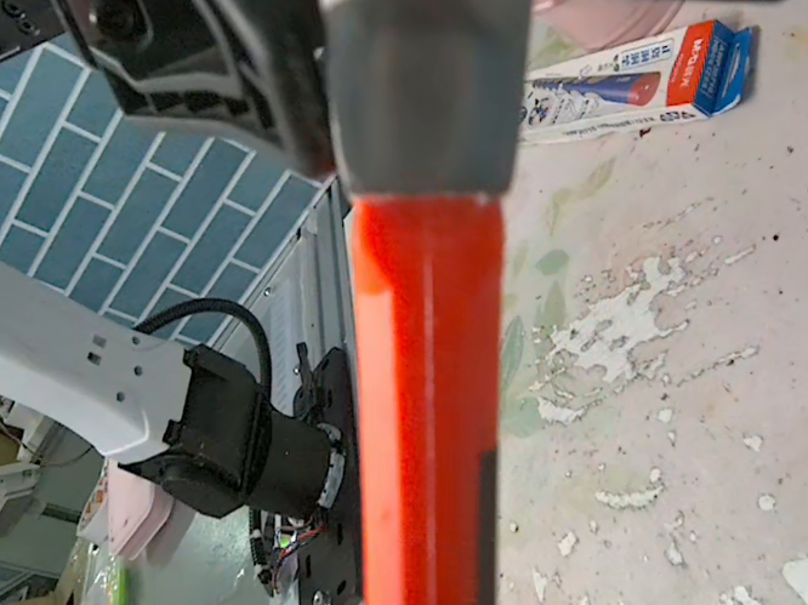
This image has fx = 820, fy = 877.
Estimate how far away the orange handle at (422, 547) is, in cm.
6.9
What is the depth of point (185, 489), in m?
0.523
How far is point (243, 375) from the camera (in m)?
0.545
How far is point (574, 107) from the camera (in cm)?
51.0
